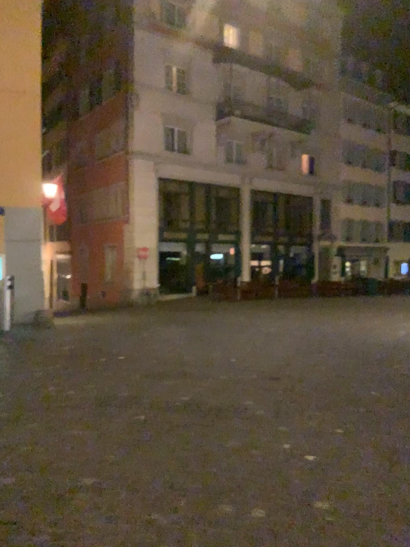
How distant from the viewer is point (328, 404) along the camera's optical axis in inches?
190

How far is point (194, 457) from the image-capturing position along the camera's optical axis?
3.61 metres

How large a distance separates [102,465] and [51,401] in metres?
1.68

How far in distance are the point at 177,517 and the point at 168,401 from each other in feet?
6.86

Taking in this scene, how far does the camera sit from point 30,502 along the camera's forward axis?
2980mm

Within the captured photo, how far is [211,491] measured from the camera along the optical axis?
3115 millimetres

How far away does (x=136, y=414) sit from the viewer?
454 centimetres

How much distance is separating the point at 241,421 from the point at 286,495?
1317 millimetres

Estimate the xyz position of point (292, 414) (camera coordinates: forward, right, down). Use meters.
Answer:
(4.55, 0.88, 1.46)

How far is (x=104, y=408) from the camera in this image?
4.72 meters

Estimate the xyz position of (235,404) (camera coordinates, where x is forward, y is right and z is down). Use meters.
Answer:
(4.83, 0.32, 1.43)

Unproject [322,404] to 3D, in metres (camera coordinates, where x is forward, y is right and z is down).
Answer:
(4.82, 1.24, 1.43)

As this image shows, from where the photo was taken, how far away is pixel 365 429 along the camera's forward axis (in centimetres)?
420

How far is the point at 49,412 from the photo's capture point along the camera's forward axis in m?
4.61

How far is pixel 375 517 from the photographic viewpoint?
2.86 metres
